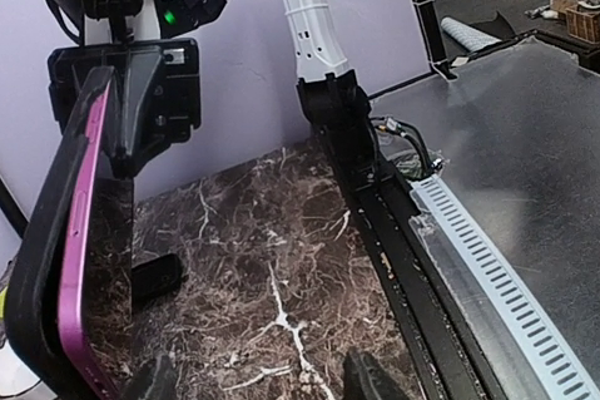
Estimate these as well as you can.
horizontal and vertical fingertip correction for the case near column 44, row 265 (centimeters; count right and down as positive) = (-6, -1)
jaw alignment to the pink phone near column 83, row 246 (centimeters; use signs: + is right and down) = (-5, -1)
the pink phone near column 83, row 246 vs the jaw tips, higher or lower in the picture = higher
